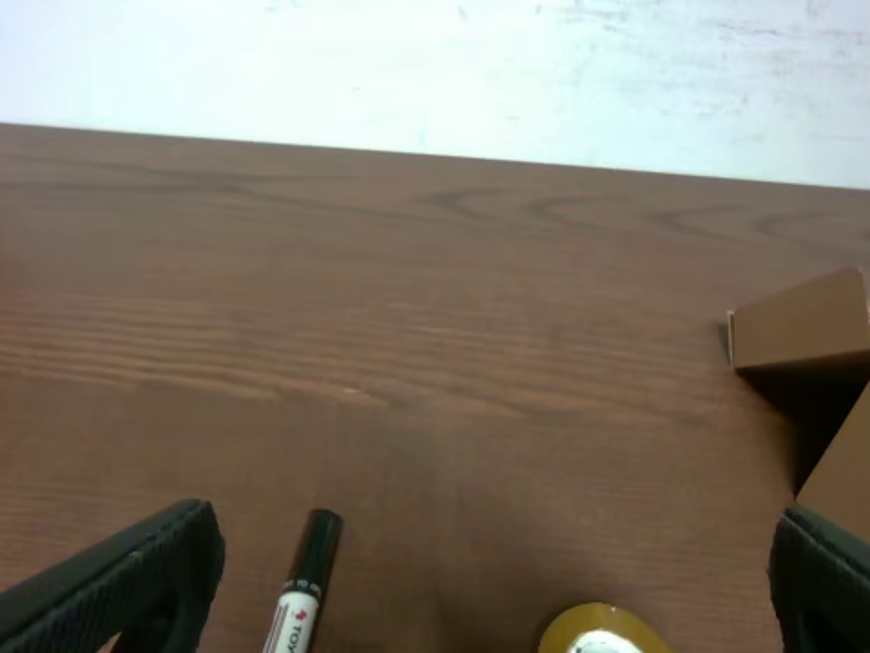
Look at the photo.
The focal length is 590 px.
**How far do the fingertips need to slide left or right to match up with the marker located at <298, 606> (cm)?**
My estimate is 7.3 cm to the left.

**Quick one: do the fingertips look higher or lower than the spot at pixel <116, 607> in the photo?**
In the photo, the fingertips appear higher than the spot at pixel <116, 607>.

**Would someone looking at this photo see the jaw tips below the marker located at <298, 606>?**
No.

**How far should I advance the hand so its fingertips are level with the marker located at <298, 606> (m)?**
I'd say 0.083 m.

